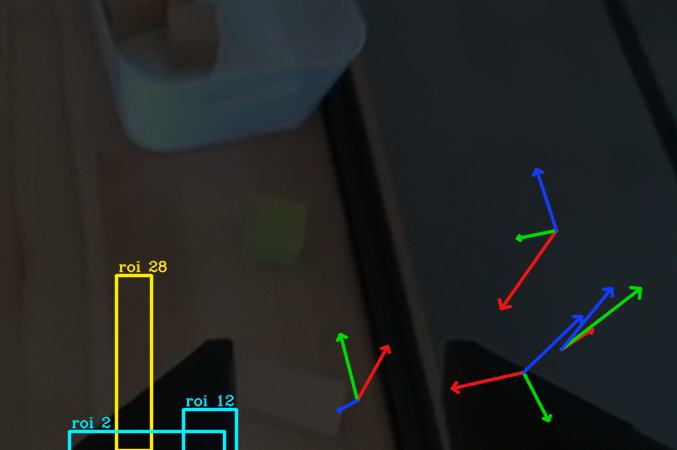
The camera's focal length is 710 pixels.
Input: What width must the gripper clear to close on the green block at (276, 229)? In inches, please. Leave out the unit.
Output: 1.3
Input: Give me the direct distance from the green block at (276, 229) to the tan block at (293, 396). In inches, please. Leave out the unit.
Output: 3.7
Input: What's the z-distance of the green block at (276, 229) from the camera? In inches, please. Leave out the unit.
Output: 15.8
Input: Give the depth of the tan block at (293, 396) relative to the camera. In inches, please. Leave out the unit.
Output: 15.2
